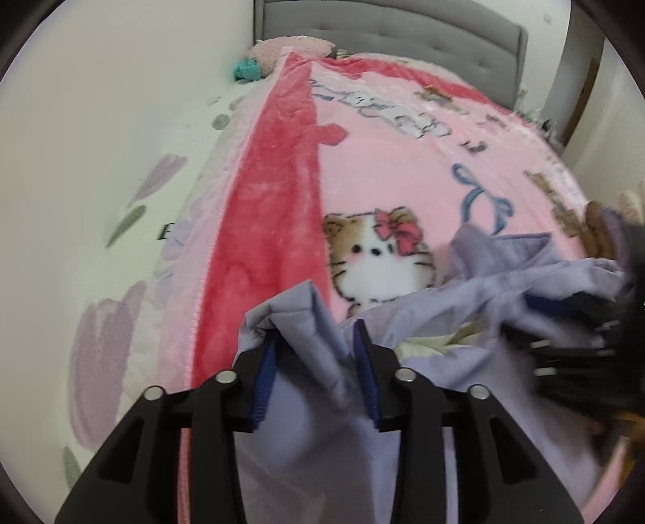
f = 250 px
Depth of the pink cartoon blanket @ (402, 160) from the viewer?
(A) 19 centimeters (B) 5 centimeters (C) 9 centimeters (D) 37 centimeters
(D) 37 centimeters
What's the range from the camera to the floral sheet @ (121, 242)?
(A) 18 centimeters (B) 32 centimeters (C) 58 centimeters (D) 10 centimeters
(B) 32 centimeters
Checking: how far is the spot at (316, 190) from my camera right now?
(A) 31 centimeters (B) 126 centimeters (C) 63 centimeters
(A) 31 centimeters
